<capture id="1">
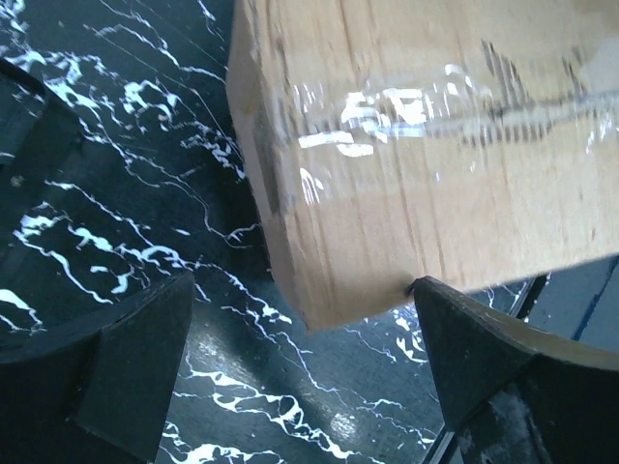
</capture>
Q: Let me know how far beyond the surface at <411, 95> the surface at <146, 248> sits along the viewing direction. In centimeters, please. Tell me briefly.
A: About 15 cm further away.
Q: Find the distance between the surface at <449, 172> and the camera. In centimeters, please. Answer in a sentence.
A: I'd estimate 15 cm.
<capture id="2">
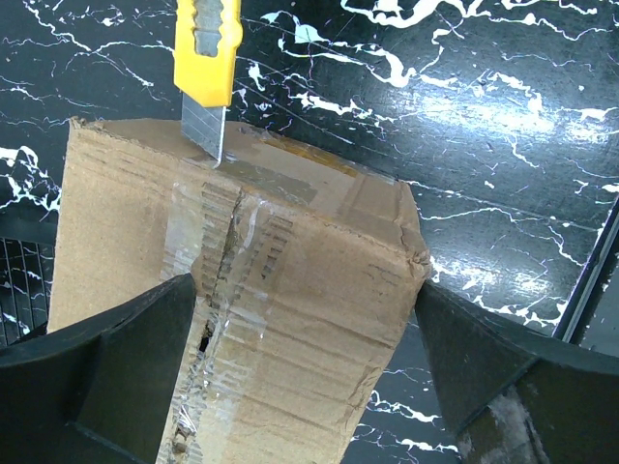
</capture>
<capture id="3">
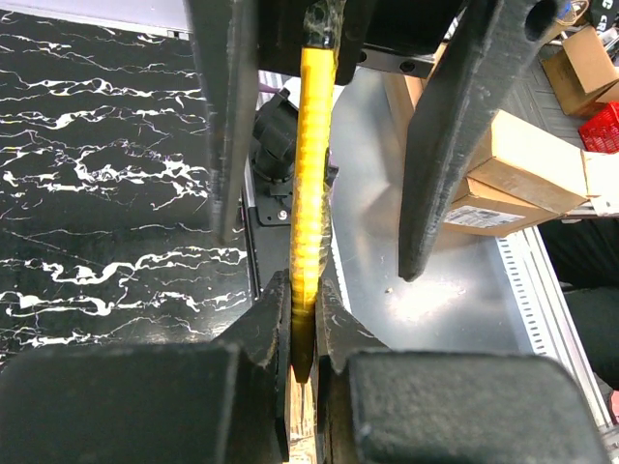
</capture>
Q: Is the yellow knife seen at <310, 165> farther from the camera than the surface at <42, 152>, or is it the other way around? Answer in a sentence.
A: The surface at <42, 152> is deeper.
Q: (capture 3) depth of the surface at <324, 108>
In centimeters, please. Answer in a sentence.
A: I'd estimate 11 cm.
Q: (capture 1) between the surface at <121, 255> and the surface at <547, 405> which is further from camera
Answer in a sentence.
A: The more distant is the surface at <121, 255>.
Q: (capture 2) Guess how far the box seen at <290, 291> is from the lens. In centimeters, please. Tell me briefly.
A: Roughly 14 cm.
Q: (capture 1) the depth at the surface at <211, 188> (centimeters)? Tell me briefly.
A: Maybe 31 cm.
